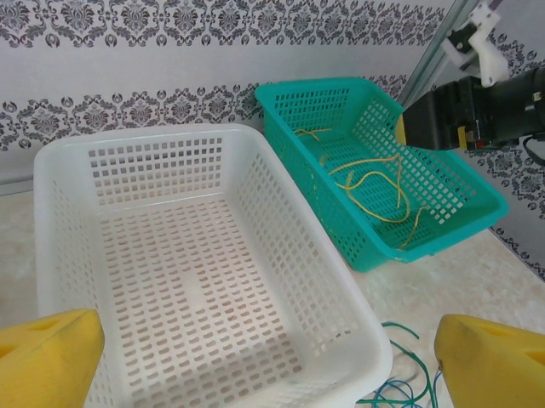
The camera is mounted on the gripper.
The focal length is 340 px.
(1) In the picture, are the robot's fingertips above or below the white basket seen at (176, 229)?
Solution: below
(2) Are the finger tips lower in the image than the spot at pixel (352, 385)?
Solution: no
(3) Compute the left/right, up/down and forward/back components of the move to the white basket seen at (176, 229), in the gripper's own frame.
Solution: 12.2 cm to the left / 14.9 cm down / 31.2 cm forward
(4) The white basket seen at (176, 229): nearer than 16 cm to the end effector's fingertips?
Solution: no
